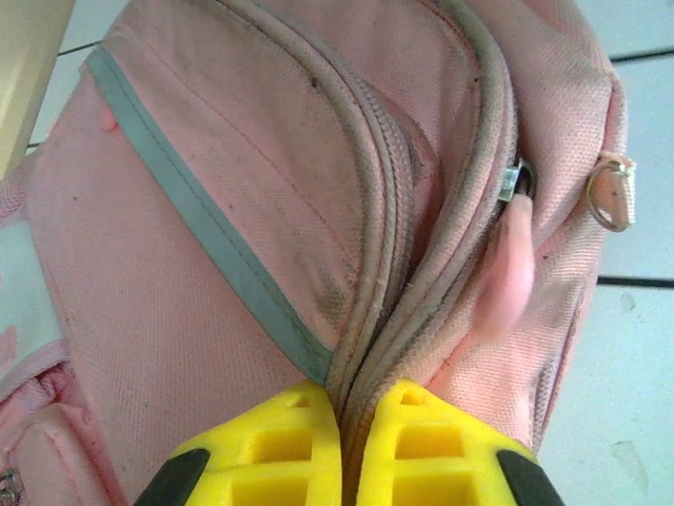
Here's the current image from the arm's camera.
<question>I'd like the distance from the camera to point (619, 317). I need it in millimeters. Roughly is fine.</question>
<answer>158</answer>
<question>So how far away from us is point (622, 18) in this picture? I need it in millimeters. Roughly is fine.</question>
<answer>187</answer>
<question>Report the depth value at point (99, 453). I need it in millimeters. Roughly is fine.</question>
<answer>142</answer>
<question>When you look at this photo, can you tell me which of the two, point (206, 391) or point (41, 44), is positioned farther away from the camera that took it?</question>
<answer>point (41, 44)</answer>
